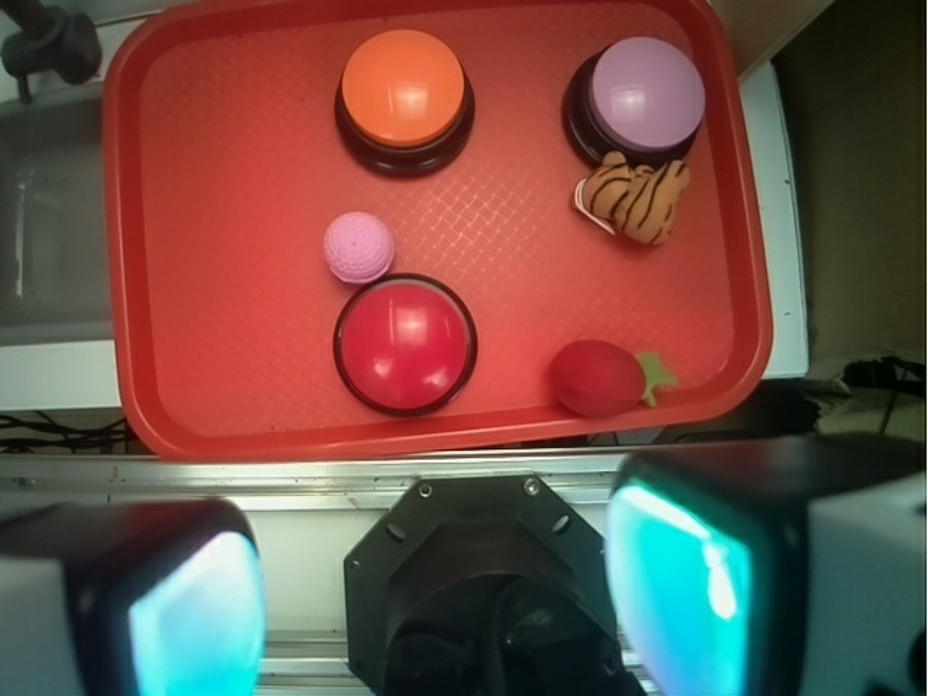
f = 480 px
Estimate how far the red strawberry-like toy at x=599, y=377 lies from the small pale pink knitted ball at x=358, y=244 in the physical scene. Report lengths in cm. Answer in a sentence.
The small pale pink knitted ball at x=358, y=244 and the red strawberry-like toy at x=599, y=377 sit about 16.0 cm from each other.

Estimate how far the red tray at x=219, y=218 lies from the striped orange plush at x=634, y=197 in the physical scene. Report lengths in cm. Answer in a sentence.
The striped orange plush at x=634, y=197 and the red tray at x=219, y=218 sit about 26.3 cm from each other.

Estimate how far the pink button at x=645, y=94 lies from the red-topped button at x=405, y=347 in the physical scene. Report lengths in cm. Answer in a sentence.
The red-topped button at x=405, y=347 and the pink button at x=645, y=94 sit about 21.1 cm from each other.

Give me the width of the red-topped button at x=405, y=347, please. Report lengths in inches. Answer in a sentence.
To fit around the red-topped button at x=405, y=347, the fingers should spread 3.3 in.

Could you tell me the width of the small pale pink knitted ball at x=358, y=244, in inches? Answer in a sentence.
Edge to edge, the small pale pink knitted ball at x=358, y=244 spans 1.6 in.

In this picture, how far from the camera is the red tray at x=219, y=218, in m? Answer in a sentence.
The camera sees the red tray at x=219, y=218 at a depth of 0.308 m.

